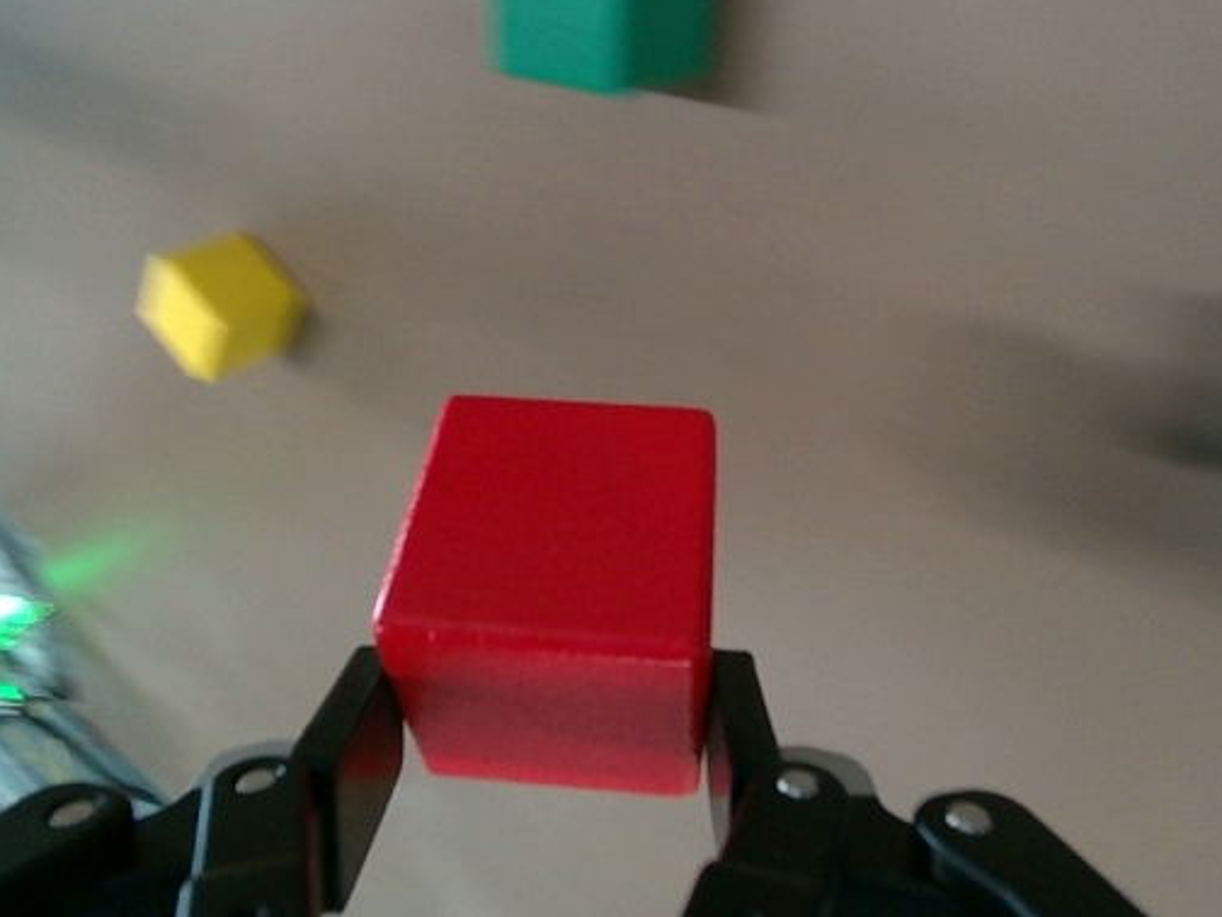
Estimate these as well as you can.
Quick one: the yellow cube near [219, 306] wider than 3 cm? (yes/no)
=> yes
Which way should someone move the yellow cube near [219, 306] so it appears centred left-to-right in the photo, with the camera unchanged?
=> right
